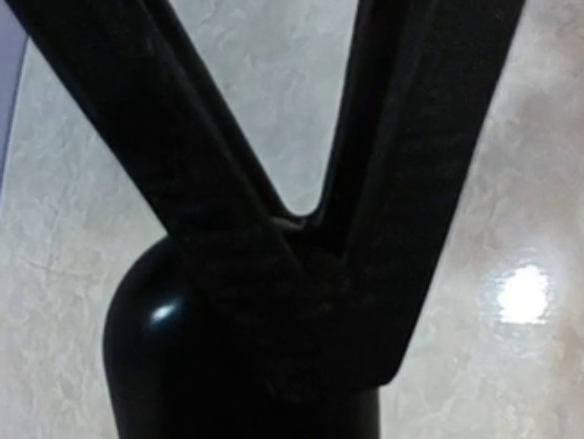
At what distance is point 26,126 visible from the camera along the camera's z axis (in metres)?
0.504

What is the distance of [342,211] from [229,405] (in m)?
0.029

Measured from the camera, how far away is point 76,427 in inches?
16.51

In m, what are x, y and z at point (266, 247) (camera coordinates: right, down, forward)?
(-0.003, 0.003, 0.065)

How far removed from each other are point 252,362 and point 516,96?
259mm

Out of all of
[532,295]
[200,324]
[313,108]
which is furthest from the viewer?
[313,108]

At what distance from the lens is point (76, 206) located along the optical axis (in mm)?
450

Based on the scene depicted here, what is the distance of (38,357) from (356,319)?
17.58 inches

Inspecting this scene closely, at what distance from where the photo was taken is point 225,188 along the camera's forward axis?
61 mm

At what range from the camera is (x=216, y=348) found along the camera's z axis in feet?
0.241

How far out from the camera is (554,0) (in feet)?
0.930

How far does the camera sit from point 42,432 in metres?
0.440

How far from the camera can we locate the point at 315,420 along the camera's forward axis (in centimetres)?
7.6

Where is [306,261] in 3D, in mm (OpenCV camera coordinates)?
(2, 5, 67)

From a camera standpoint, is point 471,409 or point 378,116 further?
point 471,409

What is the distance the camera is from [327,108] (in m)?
0.346

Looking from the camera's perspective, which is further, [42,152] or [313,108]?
[42,152]

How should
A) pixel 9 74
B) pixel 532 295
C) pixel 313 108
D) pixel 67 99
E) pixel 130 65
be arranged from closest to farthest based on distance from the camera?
pixel 130 65
pixel 532 295
pixel 313 108
pixel 67 99
pixel 9 74

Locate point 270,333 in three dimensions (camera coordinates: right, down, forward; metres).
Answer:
(-0.002, 0.013, 0.070)

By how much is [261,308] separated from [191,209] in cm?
1.5

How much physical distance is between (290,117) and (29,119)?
0.899ft

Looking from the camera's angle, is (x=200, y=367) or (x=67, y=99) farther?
(x=67, y=99)

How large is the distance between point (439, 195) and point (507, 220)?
0.238 metres
